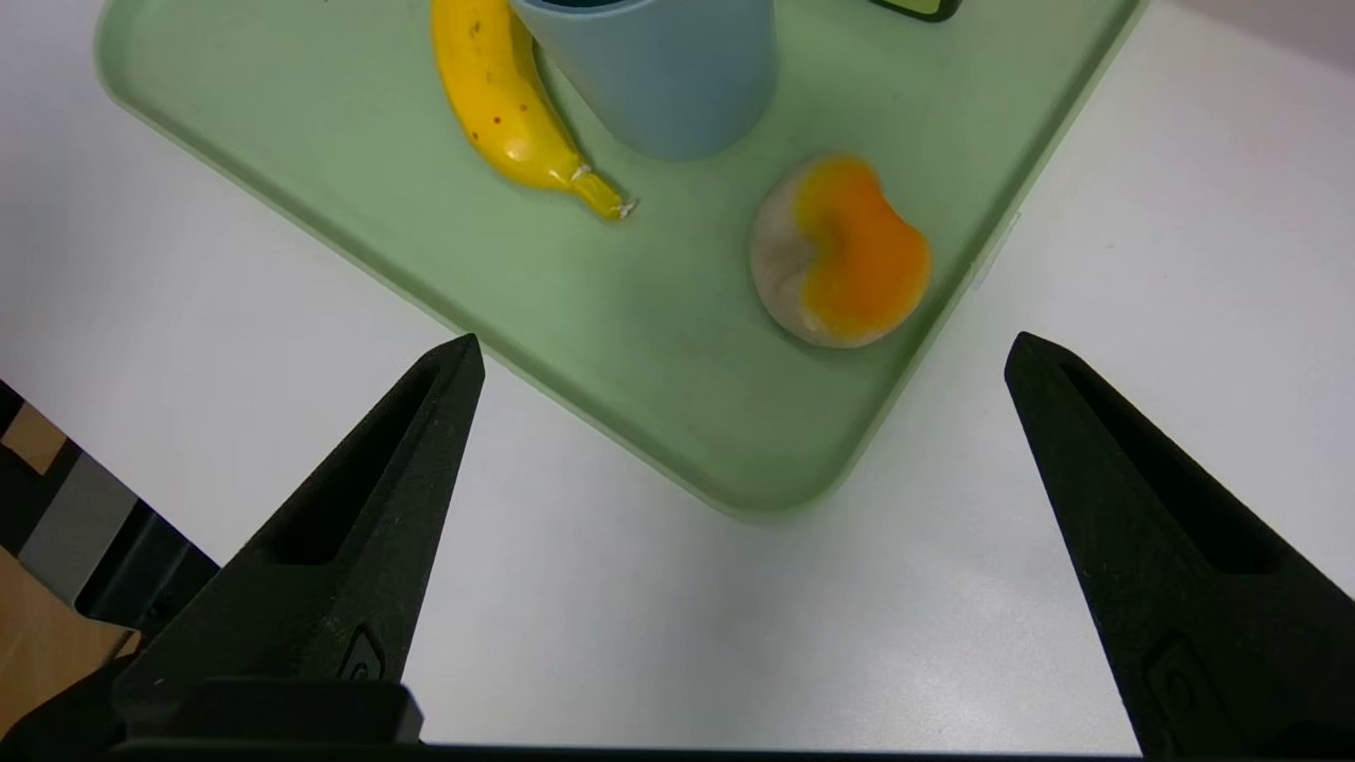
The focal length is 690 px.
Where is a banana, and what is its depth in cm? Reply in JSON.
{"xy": [492, 96], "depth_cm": 23.9}
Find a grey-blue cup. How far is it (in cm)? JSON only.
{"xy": [655, 74], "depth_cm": 18.4}
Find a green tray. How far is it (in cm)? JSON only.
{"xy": [655, 361], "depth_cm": 25.3}
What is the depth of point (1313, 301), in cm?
21.5
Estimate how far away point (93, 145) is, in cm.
31.7
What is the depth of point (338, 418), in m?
0.280
